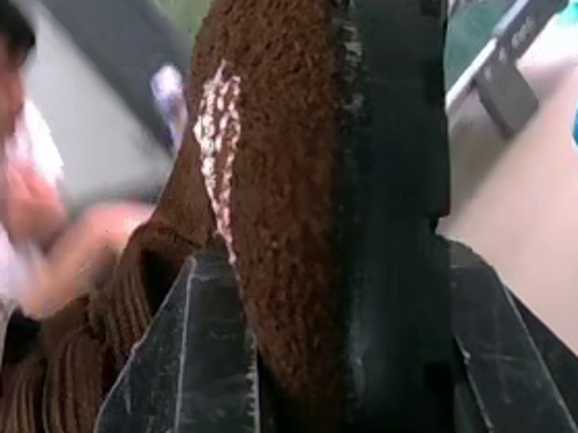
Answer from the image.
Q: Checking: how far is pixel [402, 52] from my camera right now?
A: About 7.2cm.
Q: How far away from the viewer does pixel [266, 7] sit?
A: About 7.5cm.
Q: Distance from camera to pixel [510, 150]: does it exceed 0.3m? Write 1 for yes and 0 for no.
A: 1
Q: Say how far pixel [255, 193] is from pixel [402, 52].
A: About 1.8cm.
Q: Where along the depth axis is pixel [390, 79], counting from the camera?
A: About 7.0cm.
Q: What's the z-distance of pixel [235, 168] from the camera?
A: About 7.3cm.
